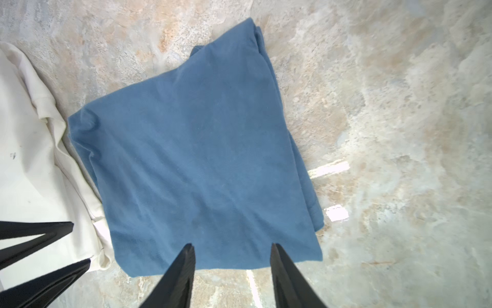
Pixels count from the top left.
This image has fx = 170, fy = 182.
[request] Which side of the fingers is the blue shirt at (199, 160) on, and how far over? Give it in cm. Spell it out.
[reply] four centimetres left
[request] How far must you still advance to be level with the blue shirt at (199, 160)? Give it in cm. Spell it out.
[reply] ten centimetres
